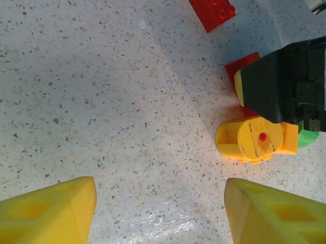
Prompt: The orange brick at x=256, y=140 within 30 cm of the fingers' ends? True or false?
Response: True.

